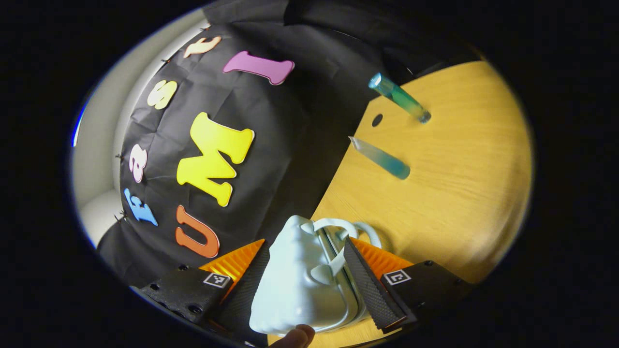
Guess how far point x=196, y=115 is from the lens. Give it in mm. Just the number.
463
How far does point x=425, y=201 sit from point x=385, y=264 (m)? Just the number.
0.156
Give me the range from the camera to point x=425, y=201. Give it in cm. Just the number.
17.8
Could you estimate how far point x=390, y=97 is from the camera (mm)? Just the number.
197
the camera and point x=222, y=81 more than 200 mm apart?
Yes.
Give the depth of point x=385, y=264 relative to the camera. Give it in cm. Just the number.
8.1
